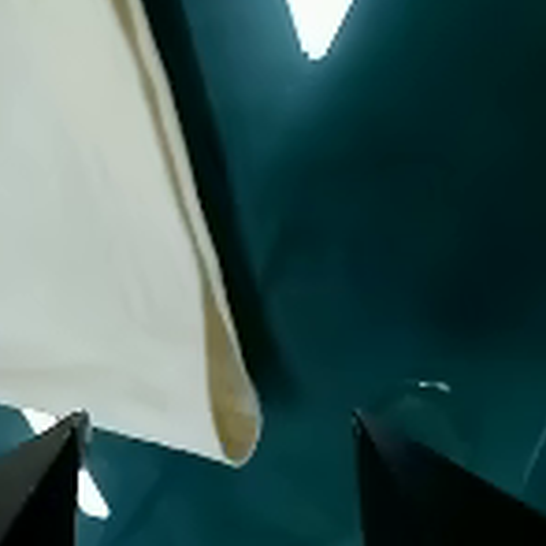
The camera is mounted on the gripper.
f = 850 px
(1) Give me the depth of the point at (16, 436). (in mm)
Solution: Approximately 253mm.
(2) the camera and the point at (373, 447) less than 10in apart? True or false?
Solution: true
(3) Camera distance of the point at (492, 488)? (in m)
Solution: Roughly 0.137m.
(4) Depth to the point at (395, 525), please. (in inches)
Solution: Roughly 6.0in.
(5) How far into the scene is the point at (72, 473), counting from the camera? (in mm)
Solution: Somewhere near 149mm.
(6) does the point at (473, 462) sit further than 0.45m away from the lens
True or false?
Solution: false
